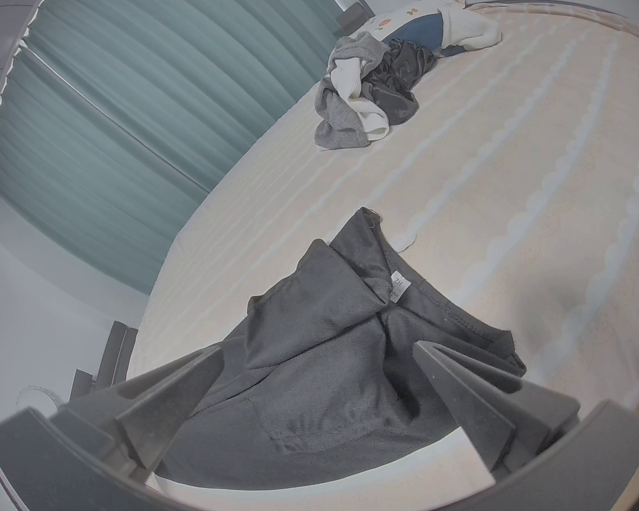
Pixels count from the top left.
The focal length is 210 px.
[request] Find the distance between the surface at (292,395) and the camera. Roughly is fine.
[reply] About 17 cm.
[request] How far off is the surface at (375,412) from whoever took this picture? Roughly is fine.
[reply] The camera is 13 cm from the surface at (375,412).
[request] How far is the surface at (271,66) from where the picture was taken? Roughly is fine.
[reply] It's about 112 cm away.
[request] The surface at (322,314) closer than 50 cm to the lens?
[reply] Yes.
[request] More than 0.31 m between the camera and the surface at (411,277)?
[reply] No.
